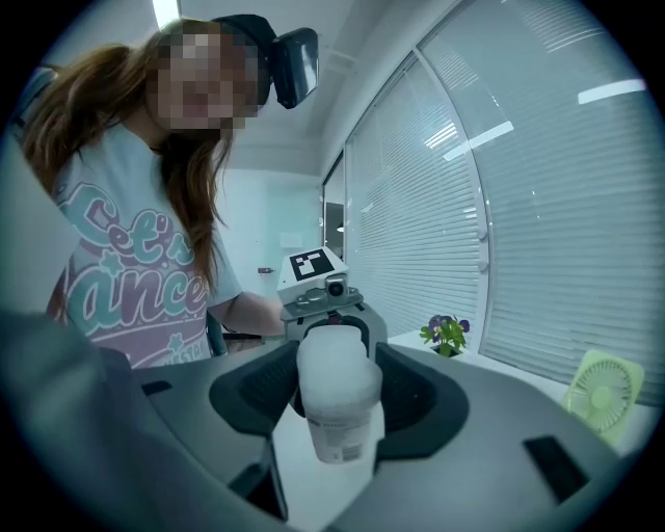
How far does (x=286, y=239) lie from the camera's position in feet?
6.825

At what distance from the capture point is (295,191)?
2140 mm

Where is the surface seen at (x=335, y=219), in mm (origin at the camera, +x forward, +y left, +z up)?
(2284, 0, 696)

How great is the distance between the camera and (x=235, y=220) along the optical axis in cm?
190.9

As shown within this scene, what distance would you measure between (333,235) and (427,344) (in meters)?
1.980

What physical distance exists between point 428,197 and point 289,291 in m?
0.693

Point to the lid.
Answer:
(339, 369)

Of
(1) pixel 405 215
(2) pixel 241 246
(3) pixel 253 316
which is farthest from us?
(2) pixel 241 246

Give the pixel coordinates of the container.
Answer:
(339, 435)

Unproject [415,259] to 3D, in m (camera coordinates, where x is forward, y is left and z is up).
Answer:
(0.682, -0.371, 0.033)

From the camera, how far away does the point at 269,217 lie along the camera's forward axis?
6.655 ft

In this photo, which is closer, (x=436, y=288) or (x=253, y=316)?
(x=253, y=316)

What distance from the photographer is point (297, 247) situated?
2119 mm

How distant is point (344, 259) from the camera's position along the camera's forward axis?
1412 mm

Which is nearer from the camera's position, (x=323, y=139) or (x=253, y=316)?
(x=253, y=316)

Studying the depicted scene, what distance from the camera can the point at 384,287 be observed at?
89.0cm

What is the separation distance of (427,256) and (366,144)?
102.6cm

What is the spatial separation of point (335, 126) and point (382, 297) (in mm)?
2135

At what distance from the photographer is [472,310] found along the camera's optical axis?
420 mm

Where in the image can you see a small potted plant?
(449, 335)
